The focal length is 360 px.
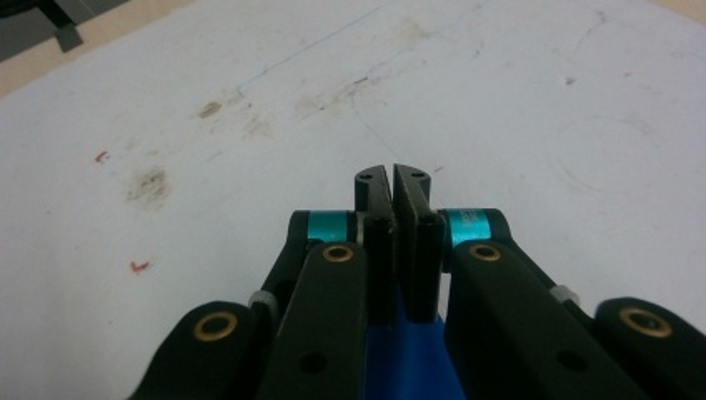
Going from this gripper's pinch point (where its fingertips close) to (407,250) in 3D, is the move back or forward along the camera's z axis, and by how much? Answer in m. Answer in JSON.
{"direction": "back", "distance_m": 0.020}

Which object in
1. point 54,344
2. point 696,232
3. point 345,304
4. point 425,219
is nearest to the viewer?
point 345,304

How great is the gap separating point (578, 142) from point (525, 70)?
61 millimetres

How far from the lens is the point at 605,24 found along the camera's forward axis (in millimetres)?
236

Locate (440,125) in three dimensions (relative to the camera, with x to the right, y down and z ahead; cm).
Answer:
(5.2, -4.4, 21.5)

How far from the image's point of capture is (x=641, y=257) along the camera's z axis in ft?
0.526

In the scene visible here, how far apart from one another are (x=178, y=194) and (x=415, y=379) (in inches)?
6.64

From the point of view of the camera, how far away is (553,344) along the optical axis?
0.052 meters

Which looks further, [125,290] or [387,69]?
[387,69]

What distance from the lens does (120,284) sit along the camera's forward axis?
19.4 cm

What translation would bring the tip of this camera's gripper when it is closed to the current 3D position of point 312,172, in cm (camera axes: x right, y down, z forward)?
(-3.2, -2.2, 9.9)

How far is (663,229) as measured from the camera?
0.165 metres

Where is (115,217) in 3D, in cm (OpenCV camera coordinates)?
(-14.3, 1.1, 21.7)

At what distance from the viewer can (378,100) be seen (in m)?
0.232

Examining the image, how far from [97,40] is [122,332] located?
0.964 ft

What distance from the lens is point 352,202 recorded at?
0.647ft

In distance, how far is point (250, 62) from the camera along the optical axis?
27.2 cm

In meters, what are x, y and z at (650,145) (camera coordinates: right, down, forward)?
(0.155, -0.028, 0.187)

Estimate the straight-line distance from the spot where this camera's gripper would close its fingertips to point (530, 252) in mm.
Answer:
95

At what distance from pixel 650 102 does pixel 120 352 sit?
0.309 meters

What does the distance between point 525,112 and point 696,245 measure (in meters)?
0.102

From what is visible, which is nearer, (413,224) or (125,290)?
(413,224)

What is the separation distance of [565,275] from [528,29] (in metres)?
0.174

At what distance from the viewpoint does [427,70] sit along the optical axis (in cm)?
23.9

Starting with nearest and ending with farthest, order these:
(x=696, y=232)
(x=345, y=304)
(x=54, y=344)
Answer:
(x=345, y=304)
(x=696, y=232)
(x=54, y=344)

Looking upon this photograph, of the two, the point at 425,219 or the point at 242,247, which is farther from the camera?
the point at 242,247

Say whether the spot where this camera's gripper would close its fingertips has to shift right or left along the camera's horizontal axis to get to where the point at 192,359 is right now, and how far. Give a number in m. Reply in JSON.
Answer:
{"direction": "left", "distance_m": 0.032}
